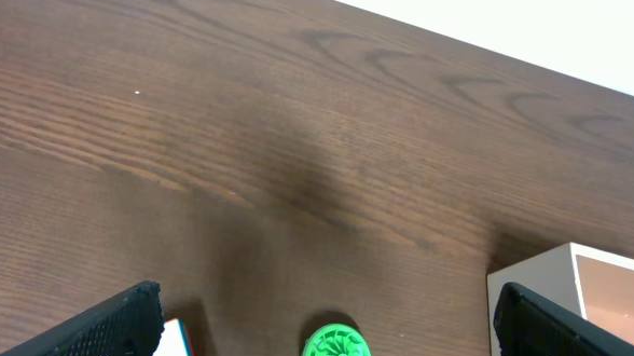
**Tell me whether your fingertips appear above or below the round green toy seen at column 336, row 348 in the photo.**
above

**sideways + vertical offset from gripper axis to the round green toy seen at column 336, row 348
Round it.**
1cm right, then 15cm down

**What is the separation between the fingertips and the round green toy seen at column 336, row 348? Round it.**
19cm

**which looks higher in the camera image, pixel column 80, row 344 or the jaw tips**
the jaw tips

